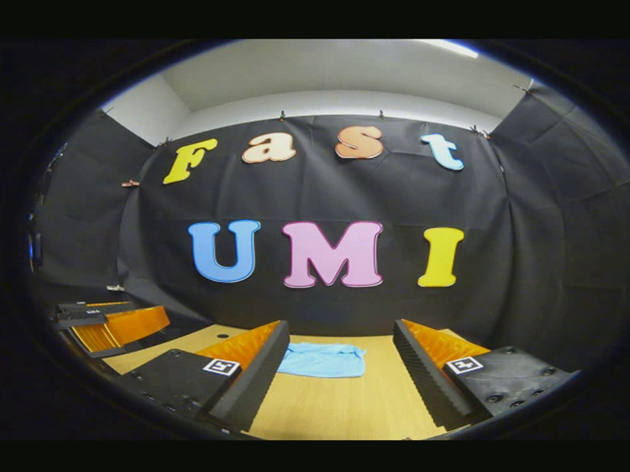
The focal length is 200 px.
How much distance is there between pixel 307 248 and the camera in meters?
0.724

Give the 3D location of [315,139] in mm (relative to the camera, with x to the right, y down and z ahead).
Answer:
(-12, -449, 721)

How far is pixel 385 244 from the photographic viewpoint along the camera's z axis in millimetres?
700

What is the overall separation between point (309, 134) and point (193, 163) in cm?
50.6

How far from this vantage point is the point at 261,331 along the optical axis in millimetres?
121

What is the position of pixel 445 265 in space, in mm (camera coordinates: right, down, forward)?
(522, 124, 662)

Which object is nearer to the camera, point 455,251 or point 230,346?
point 230,346

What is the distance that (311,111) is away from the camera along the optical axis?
2.363 ft

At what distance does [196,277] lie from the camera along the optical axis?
27.26 inches

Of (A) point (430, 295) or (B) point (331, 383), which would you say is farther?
(A) point (430, 295)

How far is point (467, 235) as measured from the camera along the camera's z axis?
0.640 m

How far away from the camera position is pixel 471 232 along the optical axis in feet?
2.081

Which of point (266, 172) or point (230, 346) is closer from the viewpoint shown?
point (230, 346)

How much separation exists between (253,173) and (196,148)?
1.093ft

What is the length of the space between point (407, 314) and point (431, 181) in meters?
0.634

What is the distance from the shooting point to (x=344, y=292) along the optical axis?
2.381ft

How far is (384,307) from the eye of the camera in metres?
0.706

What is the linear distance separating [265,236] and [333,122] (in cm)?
61.1

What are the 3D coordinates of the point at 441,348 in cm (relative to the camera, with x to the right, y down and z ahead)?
(7.0, 7.1, 7.5)

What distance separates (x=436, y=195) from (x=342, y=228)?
0.413 m

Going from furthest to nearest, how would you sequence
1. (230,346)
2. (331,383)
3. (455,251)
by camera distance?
(455,251), (331,383), (230,346)

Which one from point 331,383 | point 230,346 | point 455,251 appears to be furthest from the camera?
point 455,251

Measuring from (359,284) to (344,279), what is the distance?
0.205 ft
